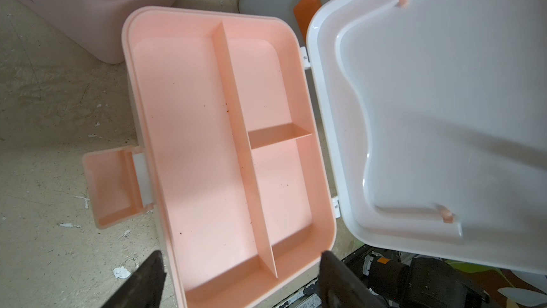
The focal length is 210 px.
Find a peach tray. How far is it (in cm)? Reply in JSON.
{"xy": [221, 104], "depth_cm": 19.5}
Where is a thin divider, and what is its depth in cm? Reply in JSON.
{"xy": [219, 38], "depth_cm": 18.5}
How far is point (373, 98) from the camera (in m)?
0.201
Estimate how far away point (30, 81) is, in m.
0.214
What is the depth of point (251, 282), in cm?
18.2
